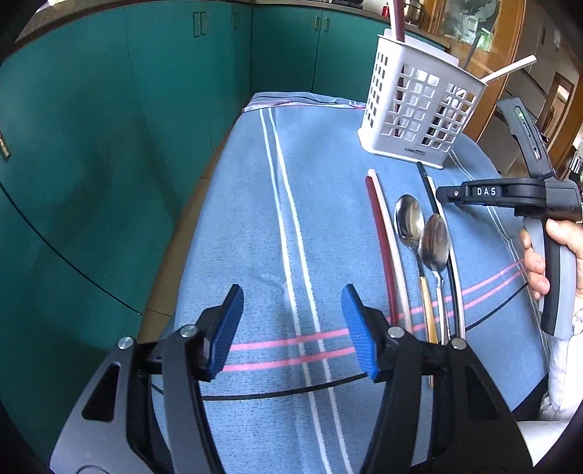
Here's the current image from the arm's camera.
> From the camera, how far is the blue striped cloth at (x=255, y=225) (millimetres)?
194 millimetres.
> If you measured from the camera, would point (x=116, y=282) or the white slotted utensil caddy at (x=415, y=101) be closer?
The white slotted utensil caddy at (x=415, y=101).
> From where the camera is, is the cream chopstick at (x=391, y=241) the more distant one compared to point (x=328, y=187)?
No.
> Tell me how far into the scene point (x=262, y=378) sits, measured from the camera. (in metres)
0.124 metres.
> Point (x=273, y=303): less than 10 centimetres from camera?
No.
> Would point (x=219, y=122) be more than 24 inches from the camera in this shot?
Yes.
